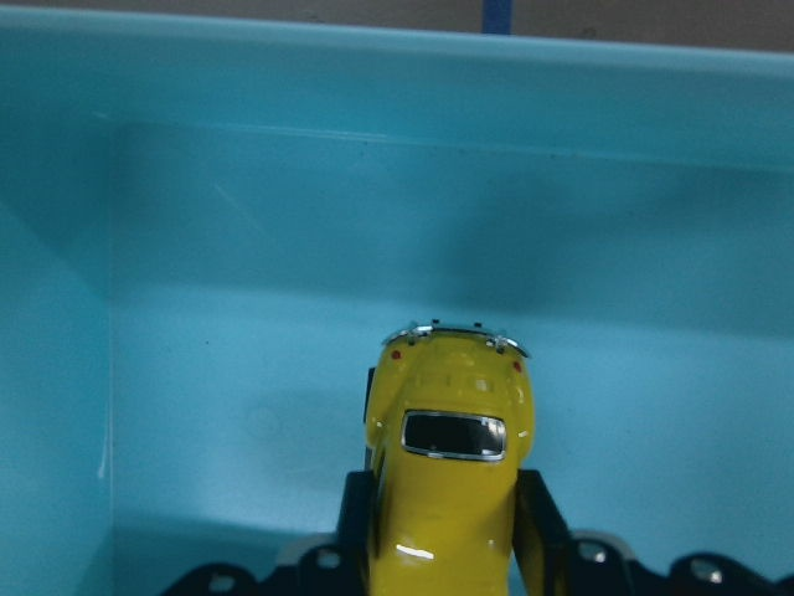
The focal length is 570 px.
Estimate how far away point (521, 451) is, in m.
0.152
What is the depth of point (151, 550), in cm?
24.2
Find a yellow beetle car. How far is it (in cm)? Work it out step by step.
Pixel: (450, 410)
Edges: (369, 458), (524, 458)
Apparent size = 524 − 369 = 155 px
True size ≈ 4.1 cm
Depth = focal length × true size ÷ apparent size = 570 × 4.1 ÷ 155 = 15.1 cm
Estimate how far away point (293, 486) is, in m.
0.232
